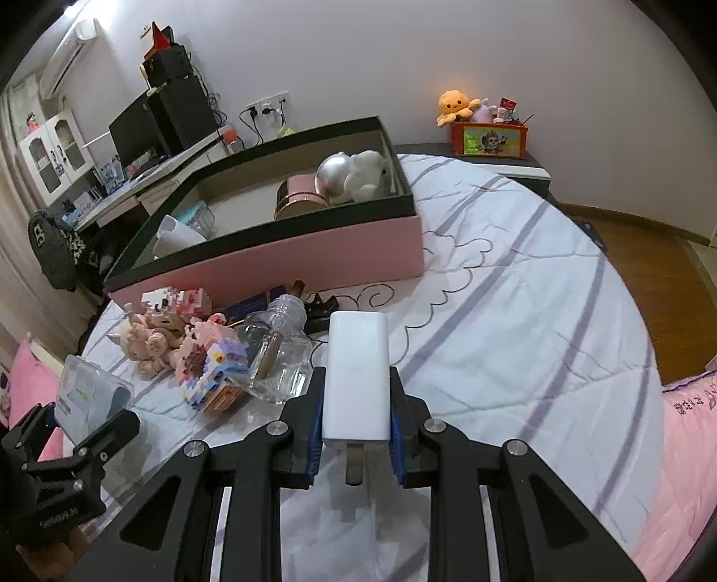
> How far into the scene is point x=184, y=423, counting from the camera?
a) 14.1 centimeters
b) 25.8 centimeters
a
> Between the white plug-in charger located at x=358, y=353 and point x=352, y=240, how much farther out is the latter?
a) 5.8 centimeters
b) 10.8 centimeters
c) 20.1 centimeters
a
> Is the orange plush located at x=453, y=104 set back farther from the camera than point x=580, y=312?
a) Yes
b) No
a
